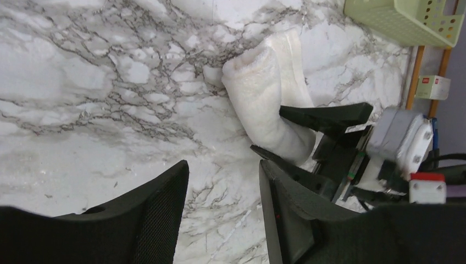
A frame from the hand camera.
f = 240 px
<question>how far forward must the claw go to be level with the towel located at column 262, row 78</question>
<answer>That'd be 14.0 cm.</answer>
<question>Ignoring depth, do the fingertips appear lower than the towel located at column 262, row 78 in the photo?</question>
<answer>Yes.</answer>
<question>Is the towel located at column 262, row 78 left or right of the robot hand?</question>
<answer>From what I can see, right.</answer>
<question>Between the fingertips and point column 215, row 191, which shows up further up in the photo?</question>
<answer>In the photo, the fingertips appear further up.</answer>
